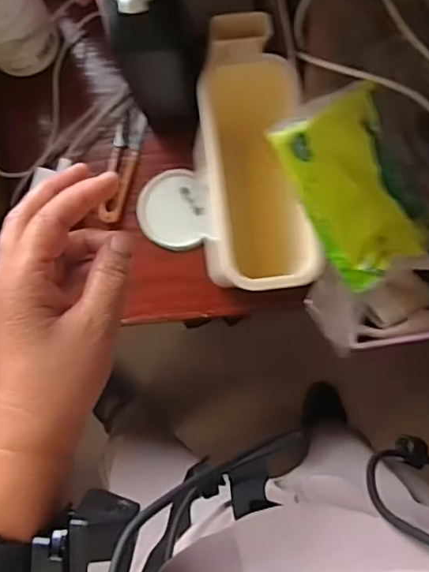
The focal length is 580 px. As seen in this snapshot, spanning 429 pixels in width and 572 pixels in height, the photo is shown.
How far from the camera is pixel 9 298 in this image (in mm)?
272

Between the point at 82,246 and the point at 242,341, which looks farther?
the point at 242,341

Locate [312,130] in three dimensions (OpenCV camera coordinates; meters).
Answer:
(0.054, -0.087, 0.329)

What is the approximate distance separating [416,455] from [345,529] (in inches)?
4.47

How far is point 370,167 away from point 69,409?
0.704 ft

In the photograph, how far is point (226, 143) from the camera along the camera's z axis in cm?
47.5

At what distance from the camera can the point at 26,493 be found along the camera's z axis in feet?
0.870

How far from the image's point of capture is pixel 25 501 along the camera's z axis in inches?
10.43

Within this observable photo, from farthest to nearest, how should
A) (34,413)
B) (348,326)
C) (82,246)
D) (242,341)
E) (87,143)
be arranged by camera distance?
(242,341) → (87,143) → (348,326) → (82,246) → (34,413)

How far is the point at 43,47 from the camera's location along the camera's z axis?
0.494m

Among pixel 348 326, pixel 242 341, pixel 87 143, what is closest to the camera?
pixel 348 326

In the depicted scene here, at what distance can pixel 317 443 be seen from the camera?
32.00 inches

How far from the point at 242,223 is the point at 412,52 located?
17.8 centimetres

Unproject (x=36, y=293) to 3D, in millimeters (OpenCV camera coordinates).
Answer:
(-86, 4, 271)

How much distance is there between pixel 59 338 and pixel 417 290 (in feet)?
0.835

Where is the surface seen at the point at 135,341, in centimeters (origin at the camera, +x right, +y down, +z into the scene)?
(-17.1, 11.8, 122.5)

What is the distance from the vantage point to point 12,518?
261 mm

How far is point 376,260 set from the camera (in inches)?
14.00

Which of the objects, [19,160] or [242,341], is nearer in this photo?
[19,160]

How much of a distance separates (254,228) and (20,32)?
0.829 feet

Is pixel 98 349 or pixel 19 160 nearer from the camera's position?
pixel 98 349

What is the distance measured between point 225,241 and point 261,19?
6.12 inches

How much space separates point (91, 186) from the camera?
0.297m
